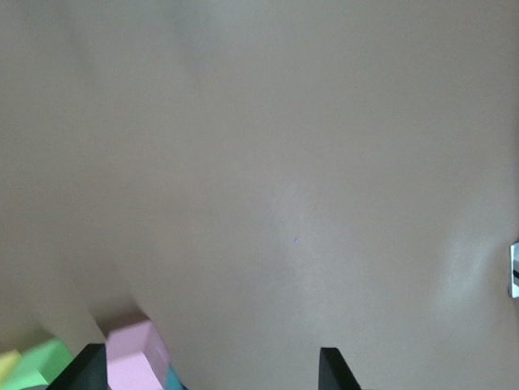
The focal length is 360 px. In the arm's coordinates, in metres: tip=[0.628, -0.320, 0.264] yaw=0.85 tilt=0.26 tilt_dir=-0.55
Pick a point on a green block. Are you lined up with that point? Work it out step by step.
Green block: at (43, 362)
Spot straight below the gripper: (215, 202)
Offset right in the image: about -0.223 m
Offset up in the image: about -0.189 m
Image right, in the arm's axes = (cos(yaw), sin(yaw)) = (cos(0.85), sin(0.85)) = (0.660, 0.751)
Image up, in the arm's axes = (-sin(yaw), cos(yaw)) = (-0.751, 0.660)
Move = offset right * image right + offset up * image up = -0.223 * (0.660, 0.751) + (-0.189) * (-0.751, 0.660) = (-0.005, -0.292) m
Target = tip + move = (0.628, -0.320) + (-0.005, -0.292) = (0.623, -0.612) m
Length of the move = sqrt((-0.005)^2 + (-0.292)^2) = 0.292 m
Lined up (within 0.02 m)? 0.292 >= 0.02, so no
